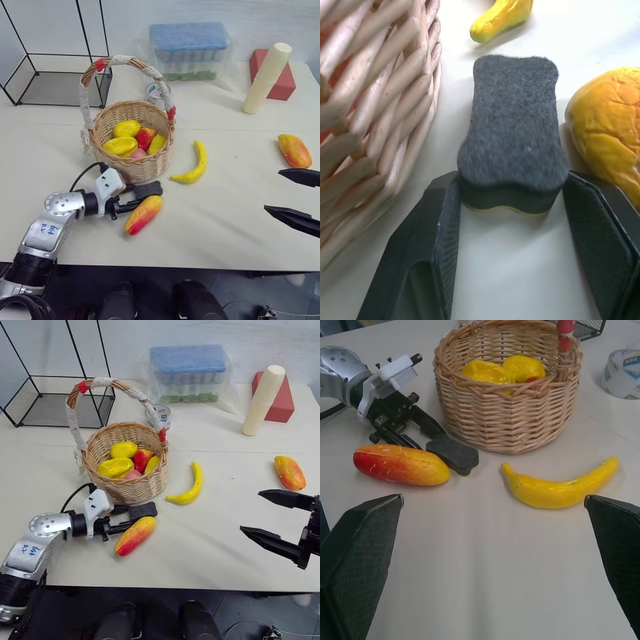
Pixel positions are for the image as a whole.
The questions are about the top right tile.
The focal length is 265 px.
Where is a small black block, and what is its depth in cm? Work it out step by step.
Location: (513, 134)
Opposite edges: (468, 132), (559, 136)
Size in the image = sqrt((559 - 468)^2 + (136 - 132)^2) = 91 px
Physical size ≈ 3.2 cm
Depth = focal length * physical size / size in the image = 265 * 3.2 / 91 = 9.3 cm
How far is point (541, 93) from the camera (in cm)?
10.3
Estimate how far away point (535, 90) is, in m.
0.104
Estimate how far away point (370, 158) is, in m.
0.077
